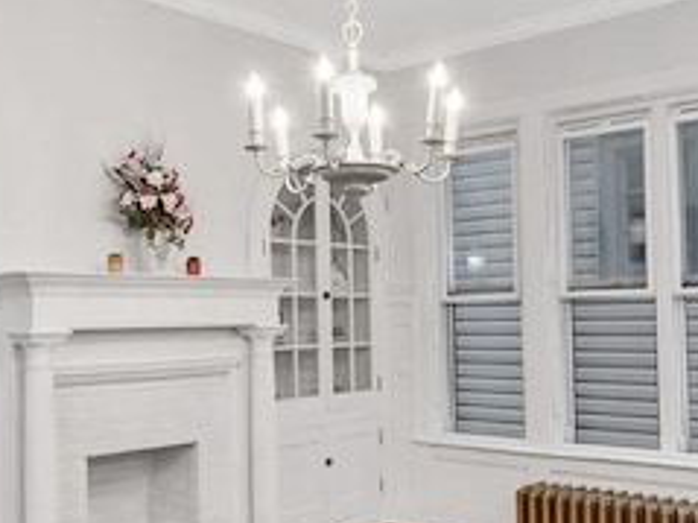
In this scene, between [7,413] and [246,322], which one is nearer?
[7,413]

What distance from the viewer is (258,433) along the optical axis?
5093mm

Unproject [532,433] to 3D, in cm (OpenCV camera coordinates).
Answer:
(112, 107, 574)

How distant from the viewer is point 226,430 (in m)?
5.04

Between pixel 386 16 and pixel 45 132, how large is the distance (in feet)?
7.23

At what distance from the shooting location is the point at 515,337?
5962 millimetres

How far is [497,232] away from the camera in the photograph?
19.9 feet

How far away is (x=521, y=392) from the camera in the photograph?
19.4ft

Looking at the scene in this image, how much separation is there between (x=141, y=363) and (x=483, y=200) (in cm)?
262

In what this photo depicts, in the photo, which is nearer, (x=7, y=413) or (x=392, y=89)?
(x=7, y=413)

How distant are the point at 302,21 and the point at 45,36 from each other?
1.71 meters

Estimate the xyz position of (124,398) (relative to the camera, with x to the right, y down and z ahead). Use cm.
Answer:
(-113, 69, 456)

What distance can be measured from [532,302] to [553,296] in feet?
0.42

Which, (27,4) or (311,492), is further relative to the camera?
(311,492)

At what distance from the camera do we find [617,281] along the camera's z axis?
5600mm

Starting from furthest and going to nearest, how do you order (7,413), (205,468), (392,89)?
(392,89) > (205,468) > (7,413)

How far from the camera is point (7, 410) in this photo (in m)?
4.13

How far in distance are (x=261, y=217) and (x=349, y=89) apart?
2678 mm

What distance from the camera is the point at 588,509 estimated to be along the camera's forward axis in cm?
514

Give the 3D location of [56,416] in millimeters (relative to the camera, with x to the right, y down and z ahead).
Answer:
(-1378, 730, 4248)

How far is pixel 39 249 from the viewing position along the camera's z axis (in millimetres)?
4323

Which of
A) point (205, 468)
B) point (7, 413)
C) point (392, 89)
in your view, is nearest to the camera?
point (7, 413)

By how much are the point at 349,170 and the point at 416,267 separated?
12.0 ft
